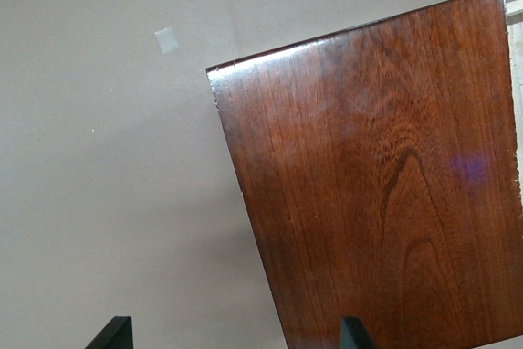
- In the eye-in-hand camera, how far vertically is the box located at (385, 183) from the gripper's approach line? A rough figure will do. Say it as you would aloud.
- up by six centimetres
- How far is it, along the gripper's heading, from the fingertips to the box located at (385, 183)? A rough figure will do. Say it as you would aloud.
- seventeen centimetres
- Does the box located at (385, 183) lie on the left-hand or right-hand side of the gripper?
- right
